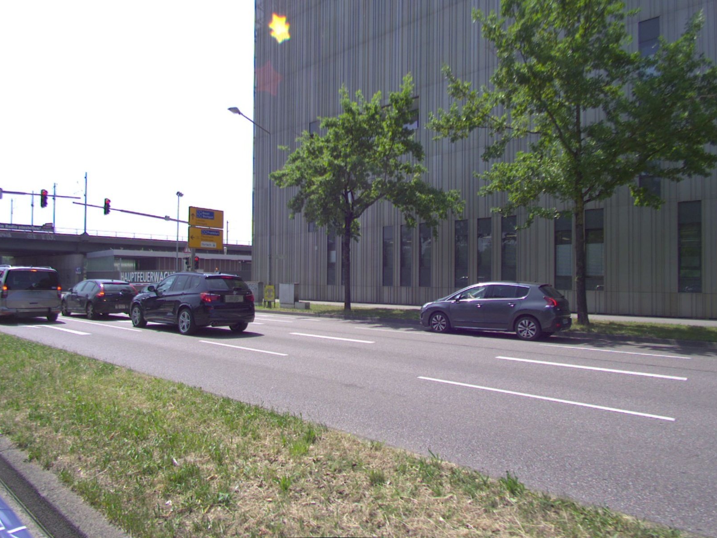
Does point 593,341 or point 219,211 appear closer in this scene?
point 593,341

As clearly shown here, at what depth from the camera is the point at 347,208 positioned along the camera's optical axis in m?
21.1

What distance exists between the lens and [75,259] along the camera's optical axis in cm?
5840

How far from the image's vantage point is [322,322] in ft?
57.5

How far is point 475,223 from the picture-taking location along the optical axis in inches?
964

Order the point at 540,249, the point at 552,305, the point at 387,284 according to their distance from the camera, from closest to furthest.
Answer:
1. the point at 552,305
2. the point at 540,249
3. the point at 387,284

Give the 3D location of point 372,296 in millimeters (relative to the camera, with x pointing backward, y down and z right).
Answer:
(-28491, 1709, 849)

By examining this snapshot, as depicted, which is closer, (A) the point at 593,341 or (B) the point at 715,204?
(A) the point at 593,341

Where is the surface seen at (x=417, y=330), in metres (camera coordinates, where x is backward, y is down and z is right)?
(-14.64, 1.94, 1.90)

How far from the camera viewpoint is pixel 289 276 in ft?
109

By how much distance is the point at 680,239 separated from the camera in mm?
19236

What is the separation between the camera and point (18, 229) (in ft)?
173

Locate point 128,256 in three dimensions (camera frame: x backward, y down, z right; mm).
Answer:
(-53305, -1449, -28178)

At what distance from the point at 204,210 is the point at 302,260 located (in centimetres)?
769

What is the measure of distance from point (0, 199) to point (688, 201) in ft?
99.5

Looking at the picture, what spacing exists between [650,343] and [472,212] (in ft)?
43.9

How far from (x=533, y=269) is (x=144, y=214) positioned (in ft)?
71.2

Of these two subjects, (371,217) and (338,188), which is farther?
(371,217)

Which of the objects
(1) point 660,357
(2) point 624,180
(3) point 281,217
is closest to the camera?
(1) point 660,357

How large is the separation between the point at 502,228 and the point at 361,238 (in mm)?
9134

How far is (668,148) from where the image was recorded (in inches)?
590

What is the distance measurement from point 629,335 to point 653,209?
30.3ft

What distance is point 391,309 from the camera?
76.9ft
